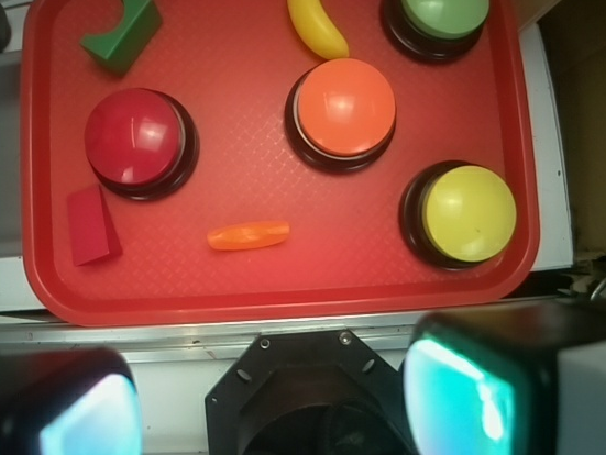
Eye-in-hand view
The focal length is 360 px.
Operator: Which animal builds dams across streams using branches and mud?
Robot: Beavers build dams from branches and mud.
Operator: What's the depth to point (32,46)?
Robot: ~264 mm
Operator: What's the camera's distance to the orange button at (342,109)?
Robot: ~259 mm
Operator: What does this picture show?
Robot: It shows a robot gripper's view of a tray holding colourful push buttons, blocks and toy food.
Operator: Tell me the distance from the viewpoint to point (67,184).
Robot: ~272 mm
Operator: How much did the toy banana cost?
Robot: I can't tell what it cost from a photo.
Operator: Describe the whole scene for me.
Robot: A tray with raised edges holds several domed push buttons in different colours, along with a few small toy-like items such as a banana, a carrot-shaped piece and some blocks. Dark gripper parts with glowing blue-green areas reach in from the bottom of the view. The tray rests on a pale surface with a metal strip along its near side.
